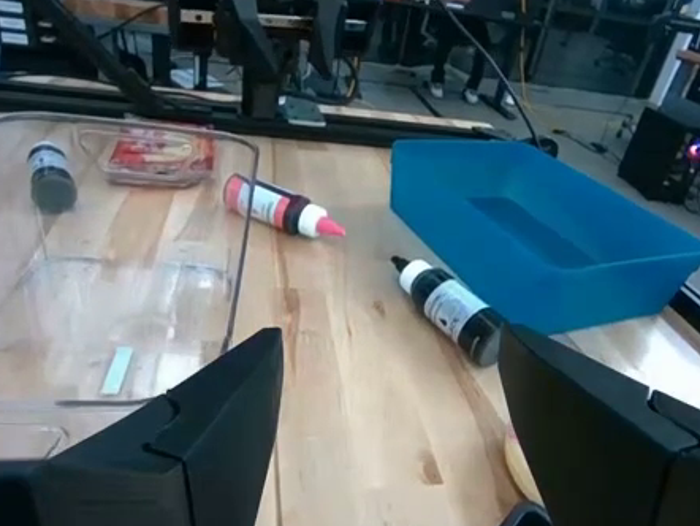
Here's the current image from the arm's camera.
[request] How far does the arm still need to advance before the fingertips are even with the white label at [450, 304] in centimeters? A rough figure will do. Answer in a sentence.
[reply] For the fingertips to be even with the white label at [450, 304], the arm must advance 23 cm.
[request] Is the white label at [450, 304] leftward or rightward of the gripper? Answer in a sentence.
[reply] Compared with the jaws, the white label at [450, 304] is off to the right.
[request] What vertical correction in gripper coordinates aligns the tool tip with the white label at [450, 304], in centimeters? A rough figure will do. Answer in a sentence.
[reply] The up/down move of the end effector in its own frame that lines it up with the white label at [450, 304] is 10 cm down.
